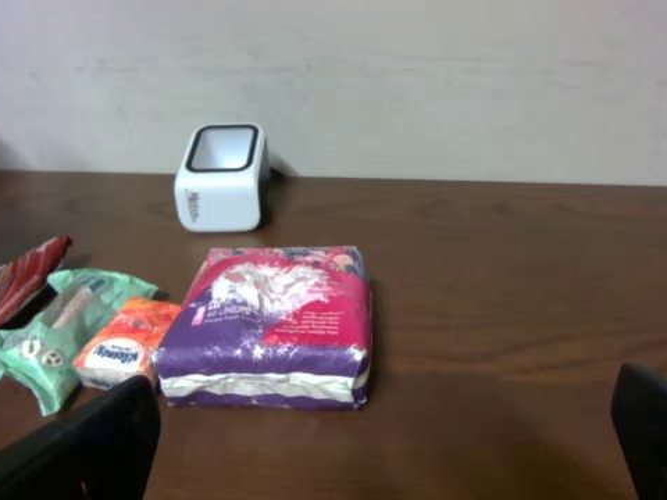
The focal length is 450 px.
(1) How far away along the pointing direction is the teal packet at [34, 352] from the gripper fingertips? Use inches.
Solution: 6.3
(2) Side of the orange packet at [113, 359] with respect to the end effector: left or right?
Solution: left
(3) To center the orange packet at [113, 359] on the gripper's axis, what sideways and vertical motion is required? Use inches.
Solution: 6.7 left; 4.4 down
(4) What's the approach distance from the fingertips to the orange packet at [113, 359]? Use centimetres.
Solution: 15.8
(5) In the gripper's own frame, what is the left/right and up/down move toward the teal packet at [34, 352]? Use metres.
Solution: 0.223 left; 0.110 down
